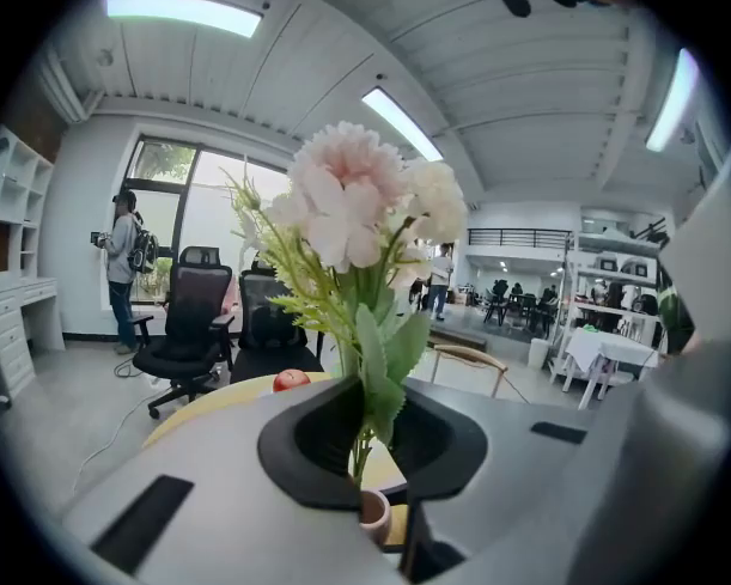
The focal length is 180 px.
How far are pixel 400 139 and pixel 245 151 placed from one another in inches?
85.57

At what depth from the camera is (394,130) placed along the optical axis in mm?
1815

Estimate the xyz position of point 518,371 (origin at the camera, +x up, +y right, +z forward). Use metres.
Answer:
(-1.044, 2.000, 1.831)

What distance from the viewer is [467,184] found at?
102.09 inches

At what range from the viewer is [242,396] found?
32.3 cm

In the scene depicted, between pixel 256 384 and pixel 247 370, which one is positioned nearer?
pixel 256 384

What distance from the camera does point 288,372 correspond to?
33.5cm

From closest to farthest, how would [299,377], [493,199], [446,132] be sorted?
1. [299,377]
2. [446,132]
3. [493,199]

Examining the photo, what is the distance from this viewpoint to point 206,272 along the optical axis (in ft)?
3.63

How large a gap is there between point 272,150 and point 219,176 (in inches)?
33.11

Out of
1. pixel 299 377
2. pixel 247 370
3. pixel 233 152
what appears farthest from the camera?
pixel 233 152

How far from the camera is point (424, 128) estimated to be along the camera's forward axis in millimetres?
1634

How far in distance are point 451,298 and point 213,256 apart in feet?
24.50

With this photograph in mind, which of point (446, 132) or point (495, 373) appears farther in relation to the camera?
point (495, 373)

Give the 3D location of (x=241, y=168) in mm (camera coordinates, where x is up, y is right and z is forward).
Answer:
(1829, -1836, 2015)

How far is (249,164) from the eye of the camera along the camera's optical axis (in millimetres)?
2065

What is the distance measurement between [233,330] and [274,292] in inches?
54.91

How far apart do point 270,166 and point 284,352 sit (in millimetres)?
2816

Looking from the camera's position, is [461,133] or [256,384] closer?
[256,384]

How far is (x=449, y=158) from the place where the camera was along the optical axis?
2.08 metres

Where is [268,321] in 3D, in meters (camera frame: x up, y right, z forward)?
(-0.208, -0.693, 1.194)

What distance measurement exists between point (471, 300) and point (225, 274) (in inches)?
300.79

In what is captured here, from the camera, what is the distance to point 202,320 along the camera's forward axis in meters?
1.03
